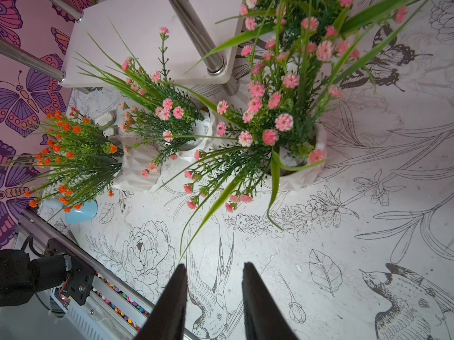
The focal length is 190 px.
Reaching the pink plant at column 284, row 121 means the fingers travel 0.046 metres right, 0.055 metres up and 0.066 metres forward.
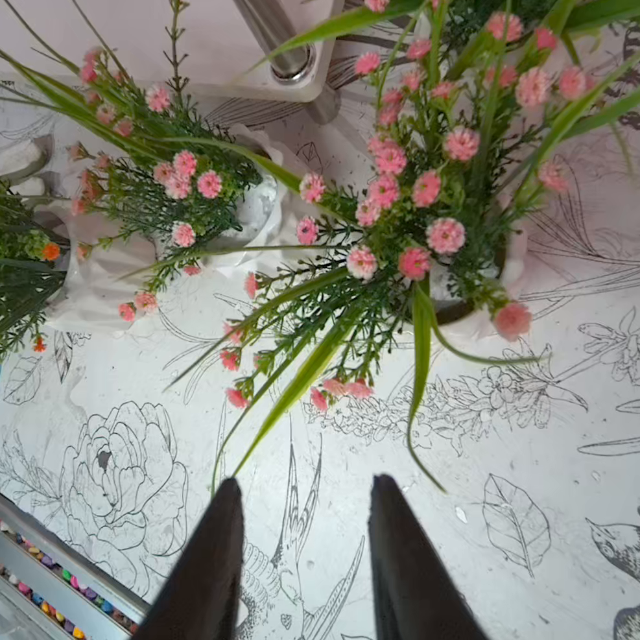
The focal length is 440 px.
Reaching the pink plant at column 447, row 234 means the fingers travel 0.044 metres right, 0.032 metres up and 0.063 metres forward.
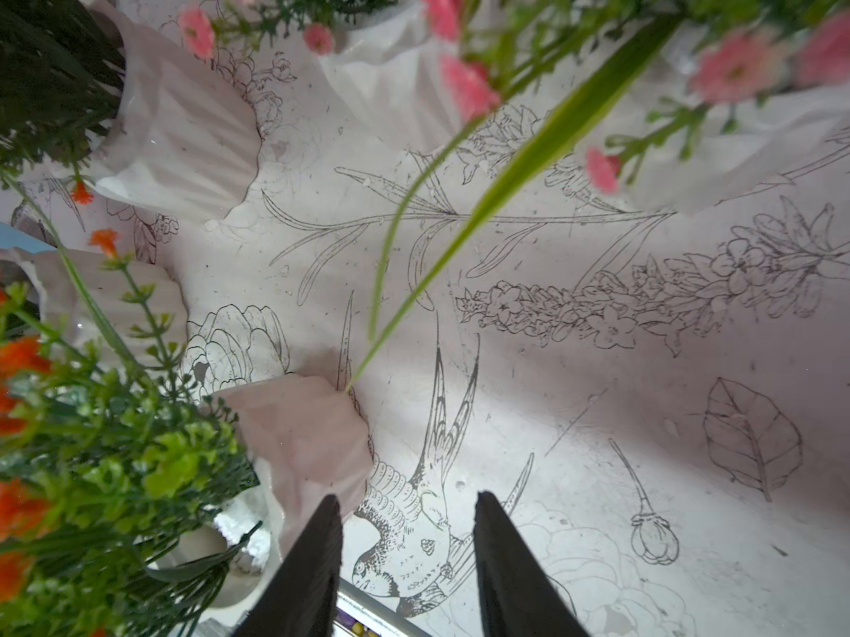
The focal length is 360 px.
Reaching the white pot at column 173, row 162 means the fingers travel 0.130 metres left, 0.069 metres up and 0.147 metres forward.
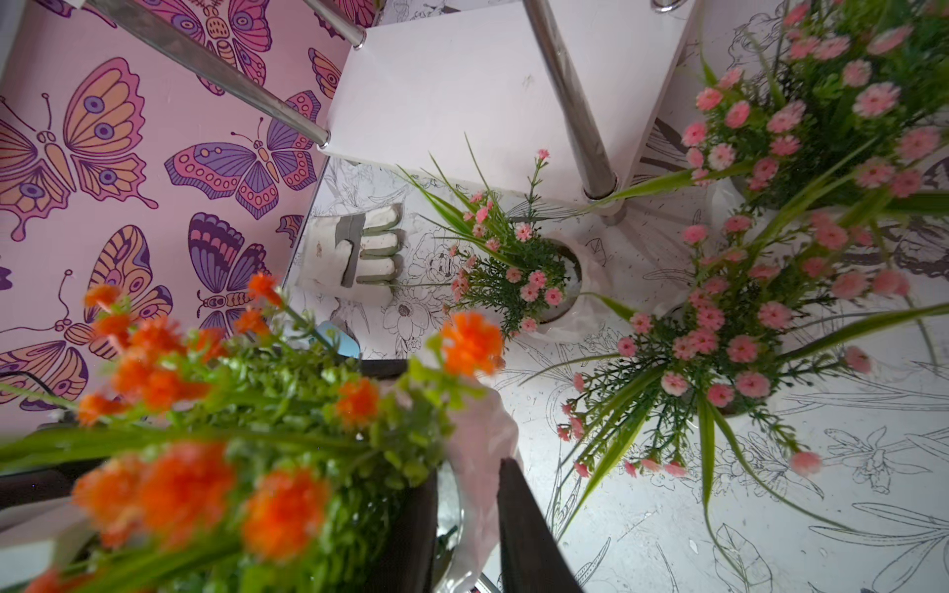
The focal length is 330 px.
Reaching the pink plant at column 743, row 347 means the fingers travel 0.117 metres right, 0.005 metres up and 0.055 metres forward.
